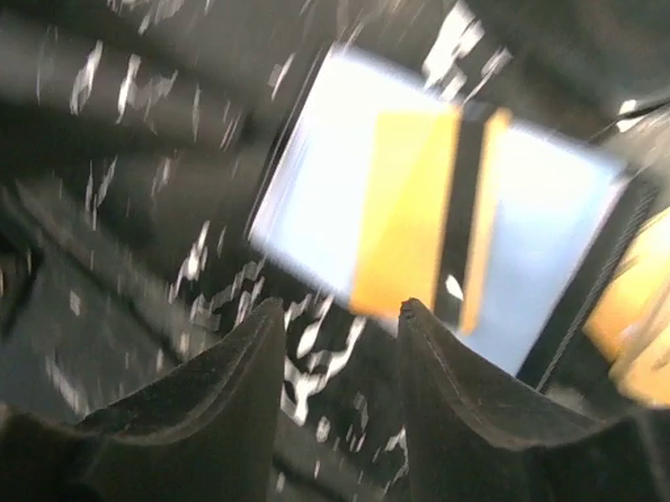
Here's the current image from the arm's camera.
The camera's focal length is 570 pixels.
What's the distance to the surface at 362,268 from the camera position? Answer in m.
0.244 m
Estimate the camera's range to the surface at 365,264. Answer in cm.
24.3 cm
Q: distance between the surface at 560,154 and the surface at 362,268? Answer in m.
0.091 m
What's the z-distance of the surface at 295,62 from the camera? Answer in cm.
27.0 cm
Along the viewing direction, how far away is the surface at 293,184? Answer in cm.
25.9 cm
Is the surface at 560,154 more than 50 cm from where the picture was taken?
nope
